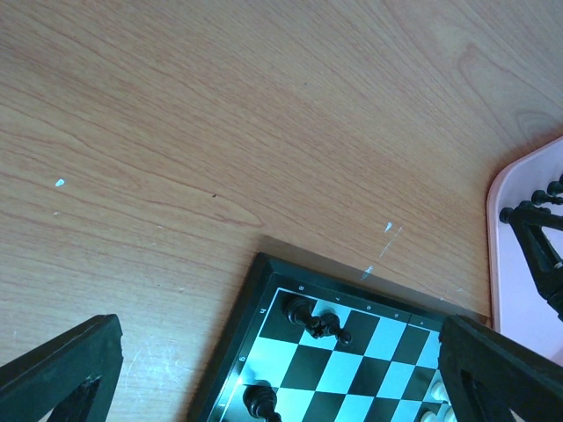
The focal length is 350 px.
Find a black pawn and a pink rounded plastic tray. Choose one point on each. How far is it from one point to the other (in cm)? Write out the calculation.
Black pawn: at (260, 399), depth ≈ 21.1 cm
Pink rounded plastic tray: at (522, 316), depth ≈ 38.3 cm
Difference in the image plane ≈ 28.6 cm
Depth difference = 38.3 − 21.1 = 17.2 cm
Straight-line distance = √(difference in the image plane² + depth difference²) = √(28.6² + 17.2²) = 33.4 cm
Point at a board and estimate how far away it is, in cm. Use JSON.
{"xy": [378, 377], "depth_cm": 26.8}
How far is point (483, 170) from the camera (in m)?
0.297
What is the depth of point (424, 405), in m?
0.305
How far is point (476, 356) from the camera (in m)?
0.077
